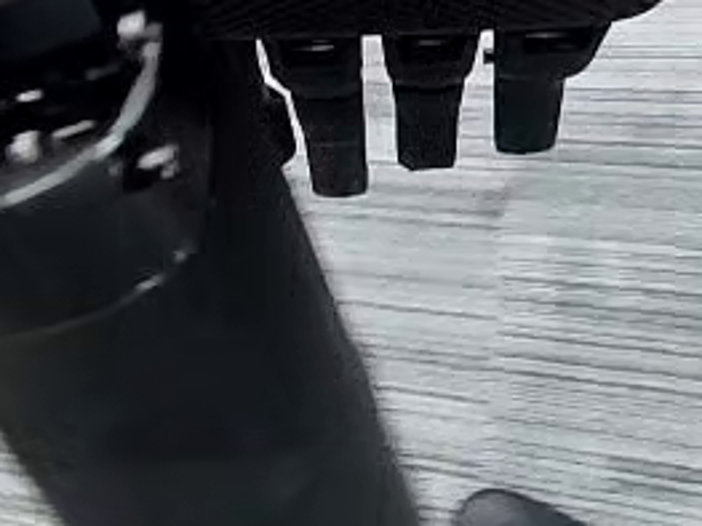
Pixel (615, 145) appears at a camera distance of 61.1 cm.
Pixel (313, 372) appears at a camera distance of 9.3 cm.
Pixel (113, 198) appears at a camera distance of 6.8 cm.
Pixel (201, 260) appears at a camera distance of 7.7 cm.
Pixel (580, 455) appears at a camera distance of 58.5 cm.
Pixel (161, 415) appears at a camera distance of 7.9 cm.
